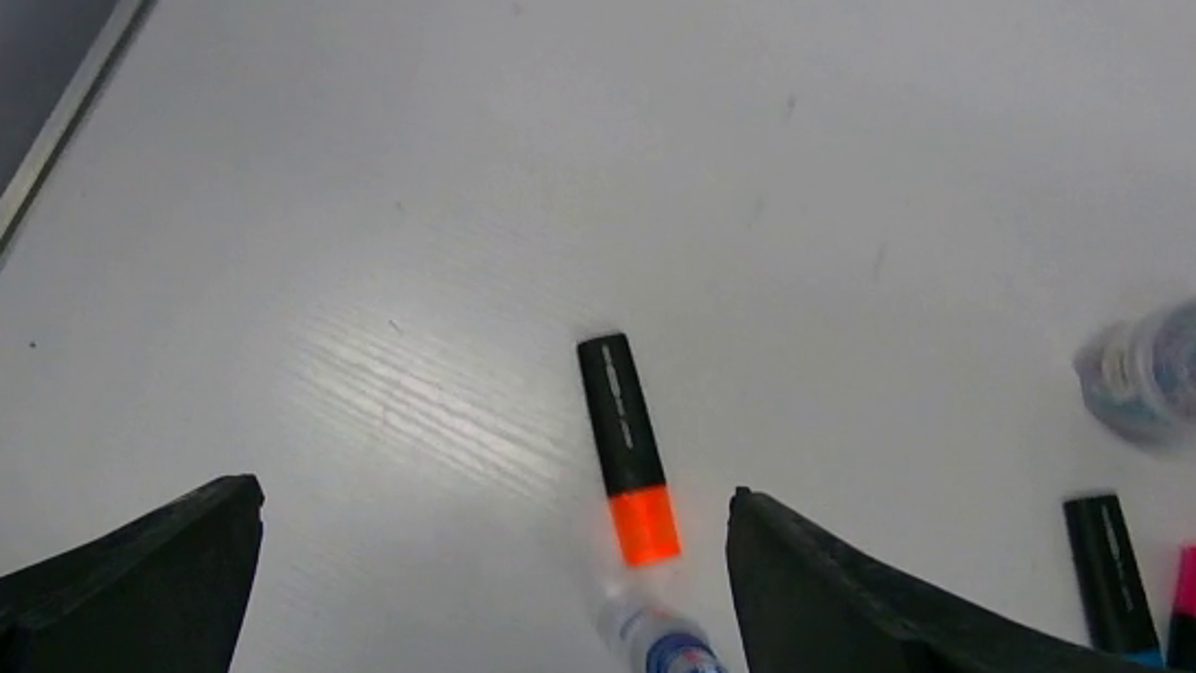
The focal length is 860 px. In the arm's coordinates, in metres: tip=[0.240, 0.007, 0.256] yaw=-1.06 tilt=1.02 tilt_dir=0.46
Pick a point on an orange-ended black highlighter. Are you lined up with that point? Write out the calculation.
Orange-ended black highlighter: at (634, 474)
Where the gripper would land if lowered straight down: (472, 515)
Offset right in the picture: about 0.071 m
Offset up in the picture: about 0.019 m
Picture right, in the arm's axes = (cos(yaw), sin(yaw)) = (cos(-1.06), sin(-1.06)) = (0.489, -0.872)
Picture up, in the arm's axes = (-sin(yaw), cos(yaw)) = (0.872, 0.489)
Move = offset right * picture right + offset up * picture up = 0.071 * (0.489, -0.872) + 0.019 * (0.872, 0.489) = (0.051, -0.053) m
Target = tip + move = (0.240, 0.007) + (0.051, -0.053) = (0.291, -0.046) m
Length of the move = sqrt(0.051^2 + (-0.053)^2) = 0.074 m
Lined up (within 0.02 m)? 0.074 >= 0.02, so no
